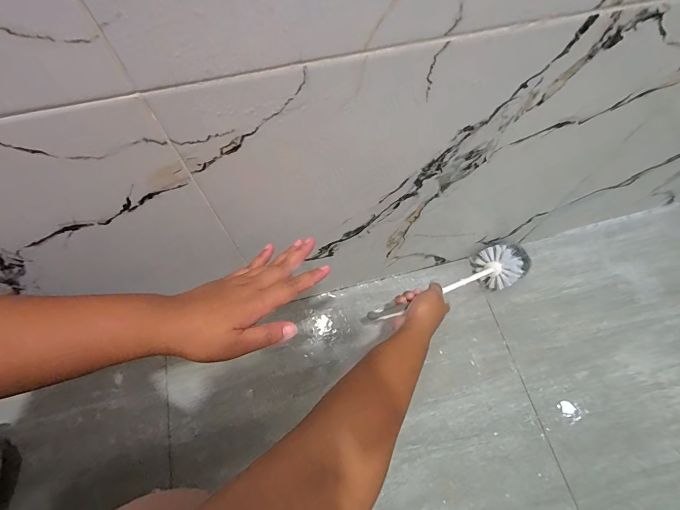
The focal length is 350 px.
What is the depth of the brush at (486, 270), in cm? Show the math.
Opposite edges: (366, 316), (531, 261)
Actual span across the line of sight ≈ 28.1 cm
Span in the image = √((531 − 366)² + (316 − 261)²) = 174 px
Depth = focal length × actual span ÷ span in the image = 350 × 28.1 ÷ 174 = 56.5 cm
